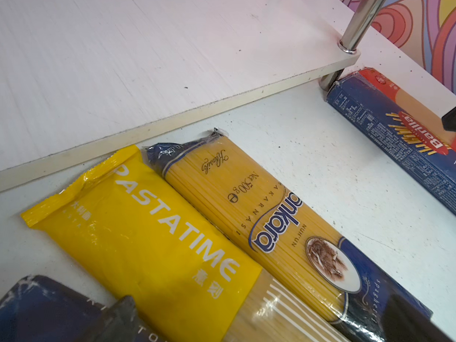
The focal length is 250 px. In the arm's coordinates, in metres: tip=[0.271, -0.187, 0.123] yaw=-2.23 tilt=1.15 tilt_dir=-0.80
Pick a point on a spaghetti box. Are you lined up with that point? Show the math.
Spaghetti box: pixel (437, 166)
Where the gripper would land if it went straight down: (218, 339)
Offset right in the image: about 0.274 m
Offset up in the image: about 0.184 m
Image right, in the arm's axes = (cos(yaw), sin(yaw)) = (cos(-2.23), sin(-2.23)) = (-0.612, -0.790)
Image up, in the arm's axes = (-sin(yaw), cos(yaw)) = (0.790, -0.612)
Move = offset right * image right + offset up * image up = 0.274 * (-0.612, -0.790) + 0.184 * (0.790, -0.612) = (-0.022, -0.329) m
Target = tip + move = (0.271, -0.187) + (-0.022, -0.329) = (0.249, -0.516) m
Distance to move = sqrt((-0.022)^2 + (-0.329)^2) = 0.330 m
Lined up (within 0.02 m)? 0.330 >= 0.02, so no
